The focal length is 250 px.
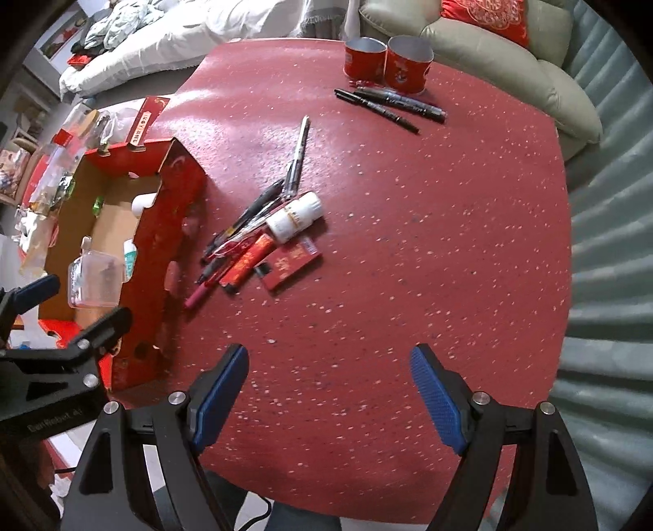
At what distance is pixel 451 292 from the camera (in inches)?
10.28

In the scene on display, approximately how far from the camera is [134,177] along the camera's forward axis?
0.993 ft

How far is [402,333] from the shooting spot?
10.16 inches

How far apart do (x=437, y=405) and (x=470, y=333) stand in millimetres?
222

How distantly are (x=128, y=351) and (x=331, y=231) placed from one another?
0.268m

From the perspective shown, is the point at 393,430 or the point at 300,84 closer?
the point at 393,430

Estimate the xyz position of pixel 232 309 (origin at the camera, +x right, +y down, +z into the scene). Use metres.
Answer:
(-0.108, 0.033, 0.269)

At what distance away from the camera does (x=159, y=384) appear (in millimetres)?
260

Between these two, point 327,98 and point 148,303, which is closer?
point 148,303

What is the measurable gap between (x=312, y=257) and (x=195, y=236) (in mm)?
156

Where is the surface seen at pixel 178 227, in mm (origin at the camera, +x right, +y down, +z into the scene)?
(-186, -65, 268)

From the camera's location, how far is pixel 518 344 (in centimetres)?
24.8

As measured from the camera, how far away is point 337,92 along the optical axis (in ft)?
0.984

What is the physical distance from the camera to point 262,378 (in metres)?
0.258

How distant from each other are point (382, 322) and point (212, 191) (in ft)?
0.872

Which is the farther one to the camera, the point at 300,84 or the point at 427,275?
the point at 300,84

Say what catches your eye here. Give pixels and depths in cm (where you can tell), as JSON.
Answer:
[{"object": "white bottle", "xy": [294, 216], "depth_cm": 24.8}, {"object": "red packet", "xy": [291, 263], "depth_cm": 26.2}, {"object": "red cushion", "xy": [489, 20]}, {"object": "red tube", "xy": [247, 261], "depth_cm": 26.4}, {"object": "red-edged cardboard box", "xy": [179, 213], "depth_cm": 26.2}, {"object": "red table", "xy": [449, 244], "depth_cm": 26.8}]

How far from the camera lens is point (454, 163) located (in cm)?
28.2
